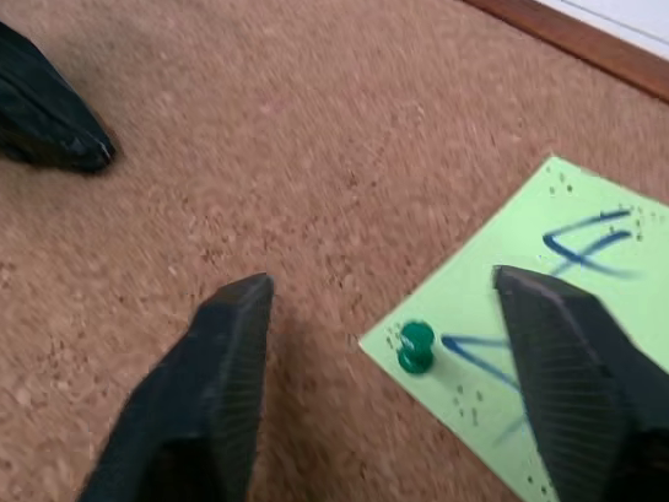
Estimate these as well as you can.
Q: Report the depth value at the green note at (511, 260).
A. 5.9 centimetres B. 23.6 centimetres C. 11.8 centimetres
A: C. 11.8 centimetres
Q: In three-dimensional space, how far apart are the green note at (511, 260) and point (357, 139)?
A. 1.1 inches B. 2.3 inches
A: B. 2.3 inches
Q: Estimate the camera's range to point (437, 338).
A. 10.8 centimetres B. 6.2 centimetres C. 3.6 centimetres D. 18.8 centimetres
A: A. 10.8 centimetres
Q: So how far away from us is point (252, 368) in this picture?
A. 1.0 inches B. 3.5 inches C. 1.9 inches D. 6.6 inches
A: B. 3.5 inches
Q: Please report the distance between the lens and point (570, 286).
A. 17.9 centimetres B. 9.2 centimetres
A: B. 9.2 centimetres
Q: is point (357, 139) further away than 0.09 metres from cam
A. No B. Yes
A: B. Yes
